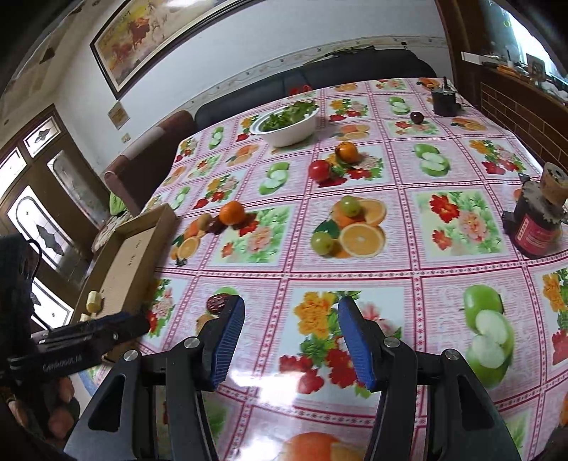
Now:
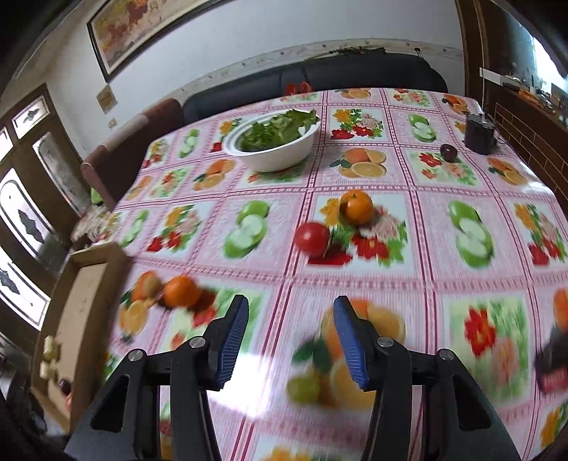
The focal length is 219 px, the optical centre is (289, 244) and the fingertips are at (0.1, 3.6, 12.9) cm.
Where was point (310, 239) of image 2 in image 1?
[318, 169]
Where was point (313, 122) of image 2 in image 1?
[314, 108]
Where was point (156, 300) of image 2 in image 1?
[208, 228]
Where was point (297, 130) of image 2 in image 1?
[303, 116]
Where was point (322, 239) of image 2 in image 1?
[326, 168]
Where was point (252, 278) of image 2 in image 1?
[282, 200]
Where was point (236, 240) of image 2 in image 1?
[268, 184]
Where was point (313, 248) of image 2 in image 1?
[321, 176]
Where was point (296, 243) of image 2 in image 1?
[311, 175]
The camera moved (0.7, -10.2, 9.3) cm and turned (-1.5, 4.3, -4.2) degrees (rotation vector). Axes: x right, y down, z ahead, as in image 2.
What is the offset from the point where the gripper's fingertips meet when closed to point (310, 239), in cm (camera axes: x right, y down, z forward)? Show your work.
Same point in image 1: (318, 169)
Lens distortion: too large to triangulate
Depth by eye ≈ 18.6 cm
Right of the camera = (x − centre x) × depth / focal length = (310 − 289) × 18.6 / 219 = 1.8 cm
Down from the camera = (y − centre y) × depth / focal length = (239 − 244) × 18.6 / 219 = -0.4 cm
Offset = (right, down, depth) − fingertips = (1.8, -0.4, 18.6) − (0.1, 3.6, 12.9) = (1.7, -4.0, 5.7) cm
Between the fingers? no
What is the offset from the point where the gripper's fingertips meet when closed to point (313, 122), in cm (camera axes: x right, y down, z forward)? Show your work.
Same point in image 1: (314, 108)
Lens distortion: too large to triangulate
Depth by eye ≈ 27.1 cm
Right of the camera ≈ 3.3 cm
Down from the camera ≈ -17.1 cm
Offset = (right, down, depth) − fingertips = (3.3, -17.1, 27.1) − (0.1, 3.6, 12.9) = (3.2, -20.7, 14.2) cm
Between the fingers? no
